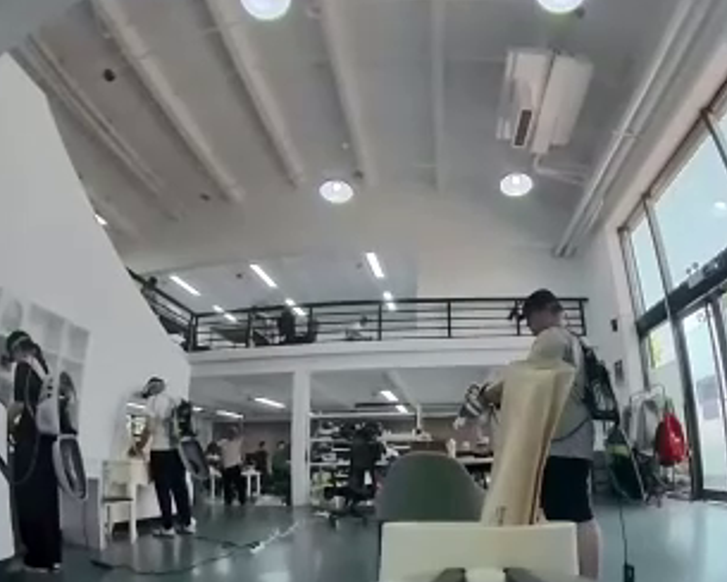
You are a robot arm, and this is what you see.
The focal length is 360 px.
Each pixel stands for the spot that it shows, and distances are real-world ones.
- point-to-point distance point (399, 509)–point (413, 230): 6.60 m.
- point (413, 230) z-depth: 7.37 m.
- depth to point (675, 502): 2.63 m.
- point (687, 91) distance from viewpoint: 3.10 m.
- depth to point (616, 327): 4.80 m.
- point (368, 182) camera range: 7.40 m.
